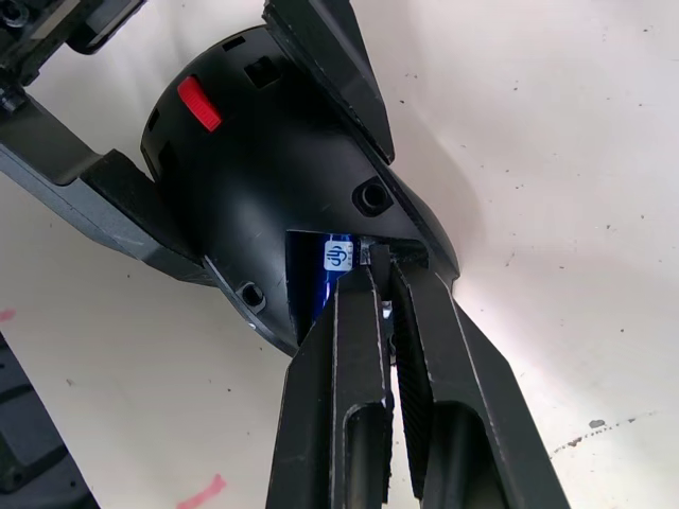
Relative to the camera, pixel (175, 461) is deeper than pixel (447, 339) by 7.6 cm.
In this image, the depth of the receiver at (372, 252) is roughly 10.2 cm.
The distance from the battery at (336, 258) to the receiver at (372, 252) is 1.0 cm.
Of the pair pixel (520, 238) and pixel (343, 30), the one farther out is pixel (520, 238).
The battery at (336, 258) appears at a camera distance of 10.7 cm.
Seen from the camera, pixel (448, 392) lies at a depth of 5.9 cm.
